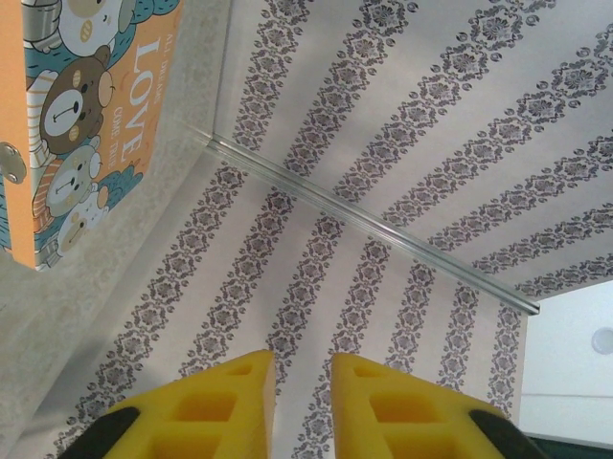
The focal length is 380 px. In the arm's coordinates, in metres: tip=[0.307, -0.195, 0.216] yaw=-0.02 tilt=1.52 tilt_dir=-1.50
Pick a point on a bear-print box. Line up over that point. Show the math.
Bear-print box: at (86, 62)
Going straight down, the gripper lands: left of the picture
Error right in the picture ≈ 0.023 m
Error up in the picture ≈ -0.110 m
Picture right, in the arm's axes = (cos(yaw), sin(yaw)) = (cos(-0.02), sin(-0.02)) = (1.000, -0.020)
Picture up, in the arm's axes = (-sin(yaw), cos(yaw)) = (0.020, 1.000)
Move = error right × picture right + error up × picture up = 0.023 × (1.000, -0.020) + (-0.110) × (0.020, 1.000) = (0.021, -0.110) m
Goal = tip + move = (0.307, -0.195) + (0.021, -0.110) = (0.328, -0.305) m
Distance to move = √(0.021² + (-0.110)²) = 0.112 m
Lined up already (within 0.02 m)? 0.112 ≥ 0.02, so no
